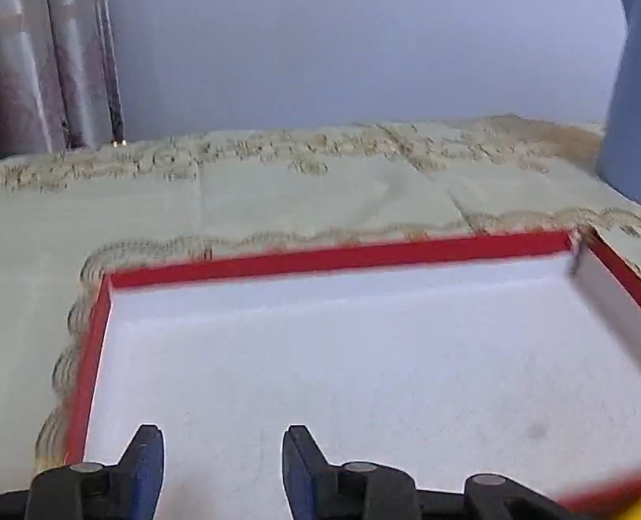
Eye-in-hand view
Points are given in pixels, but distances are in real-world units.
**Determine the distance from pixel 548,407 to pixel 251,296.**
~179 mm

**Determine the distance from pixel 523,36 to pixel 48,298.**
~1010 mm

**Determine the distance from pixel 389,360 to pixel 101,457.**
~156 mm

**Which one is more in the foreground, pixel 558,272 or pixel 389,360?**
Pixel 389,360

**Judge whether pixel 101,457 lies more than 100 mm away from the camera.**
Yes

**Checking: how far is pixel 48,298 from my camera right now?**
~355 mm

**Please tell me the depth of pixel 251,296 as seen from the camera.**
~344 mm

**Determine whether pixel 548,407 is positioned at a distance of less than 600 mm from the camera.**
Yes

